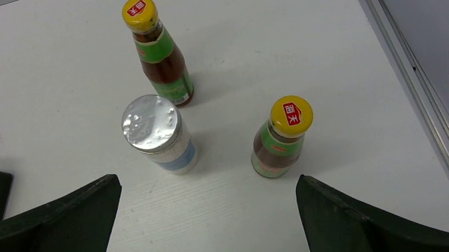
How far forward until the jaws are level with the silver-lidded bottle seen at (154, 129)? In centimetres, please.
Approximately 11.1 cm.

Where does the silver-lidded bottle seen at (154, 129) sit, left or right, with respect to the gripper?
Left.

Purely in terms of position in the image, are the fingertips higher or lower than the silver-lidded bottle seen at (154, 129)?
Lower.

